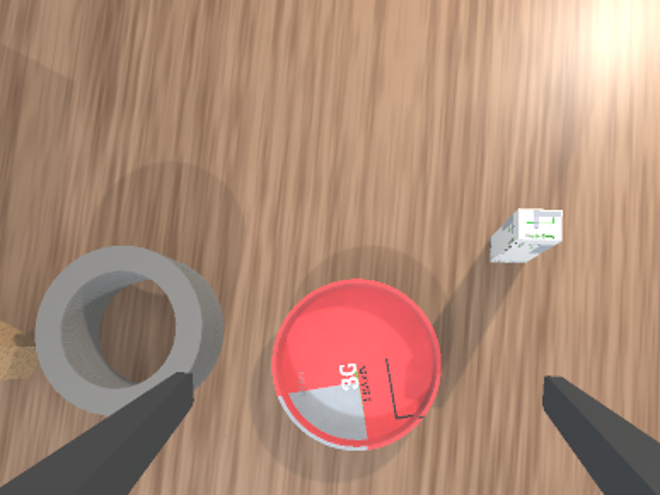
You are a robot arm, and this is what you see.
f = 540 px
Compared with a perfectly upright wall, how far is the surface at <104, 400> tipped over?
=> Approximately 90 degrees.
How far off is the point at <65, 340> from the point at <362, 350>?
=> Approximately 19.7 cm.
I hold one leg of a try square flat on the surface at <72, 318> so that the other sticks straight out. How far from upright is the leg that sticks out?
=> Approximately 89 degrees.
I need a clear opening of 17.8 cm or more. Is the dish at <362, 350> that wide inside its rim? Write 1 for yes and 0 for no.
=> 0
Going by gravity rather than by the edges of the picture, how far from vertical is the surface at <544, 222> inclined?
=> Approximately 90 degrees.
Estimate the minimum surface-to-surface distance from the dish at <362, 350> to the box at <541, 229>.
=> Approximately 6.3 cm.
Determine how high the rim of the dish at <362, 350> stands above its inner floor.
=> Approximately 1.5 cm.
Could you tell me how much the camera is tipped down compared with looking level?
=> Approximately 78 degrees.
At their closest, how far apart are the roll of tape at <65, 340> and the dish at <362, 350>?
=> Approximately 4.1 cm.
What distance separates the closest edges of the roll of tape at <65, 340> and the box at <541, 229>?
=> Approximately 19.9 cm.
